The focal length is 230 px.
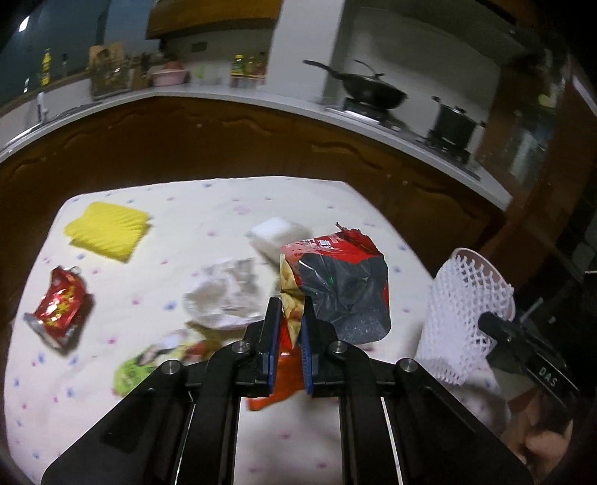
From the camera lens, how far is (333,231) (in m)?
0.39

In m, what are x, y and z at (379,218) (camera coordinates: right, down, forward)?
(0.191, -0.058, 0.452)

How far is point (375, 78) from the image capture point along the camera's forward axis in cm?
77.3

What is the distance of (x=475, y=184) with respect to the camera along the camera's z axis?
0.63 m

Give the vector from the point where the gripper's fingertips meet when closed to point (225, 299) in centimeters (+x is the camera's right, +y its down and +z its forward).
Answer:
(-5.9, 1.6, 7.8)

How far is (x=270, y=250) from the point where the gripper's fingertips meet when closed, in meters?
0.16

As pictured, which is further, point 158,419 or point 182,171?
point 182,171

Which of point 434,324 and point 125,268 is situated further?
point 125,268

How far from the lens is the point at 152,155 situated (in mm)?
1185

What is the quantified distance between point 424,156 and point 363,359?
856mm

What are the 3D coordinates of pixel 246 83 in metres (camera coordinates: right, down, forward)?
(-0.244, -0.975, 1.112)

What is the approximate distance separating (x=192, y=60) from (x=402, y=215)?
1.87 m

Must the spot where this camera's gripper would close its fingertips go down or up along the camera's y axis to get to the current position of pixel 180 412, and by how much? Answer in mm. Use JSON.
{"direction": "down", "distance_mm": 18}

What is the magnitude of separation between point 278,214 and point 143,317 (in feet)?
0.90

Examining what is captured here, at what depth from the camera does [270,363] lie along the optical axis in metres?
0.07

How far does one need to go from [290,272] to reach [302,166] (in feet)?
2.90

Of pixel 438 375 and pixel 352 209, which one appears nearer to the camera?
pixel 438 375

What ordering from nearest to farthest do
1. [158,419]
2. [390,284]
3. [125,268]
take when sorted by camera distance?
1. [158,419]
2. [125,268]
3. [390,284]

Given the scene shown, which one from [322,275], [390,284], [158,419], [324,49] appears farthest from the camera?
[324,49]

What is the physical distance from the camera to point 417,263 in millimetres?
370

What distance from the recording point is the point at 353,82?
803 millimetres

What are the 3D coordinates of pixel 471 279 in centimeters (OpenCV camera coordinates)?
(17.5, 3.2, 16.7)

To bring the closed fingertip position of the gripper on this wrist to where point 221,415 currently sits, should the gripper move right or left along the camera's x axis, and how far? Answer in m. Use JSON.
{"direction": "left", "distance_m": 0.017}

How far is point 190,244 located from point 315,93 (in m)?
1.07

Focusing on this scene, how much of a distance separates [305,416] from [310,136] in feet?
2.97

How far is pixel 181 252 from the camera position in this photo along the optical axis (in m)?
0.30

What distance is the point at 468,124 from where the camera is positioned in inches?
27.22
